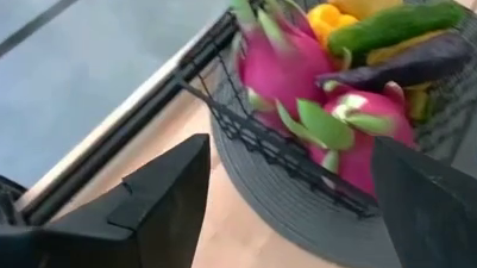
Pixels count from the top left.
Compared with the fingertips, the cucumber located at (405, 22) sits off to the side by 13 centimetres right.
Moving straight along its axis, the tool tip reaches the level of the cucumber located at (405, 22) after 28 centimetres.
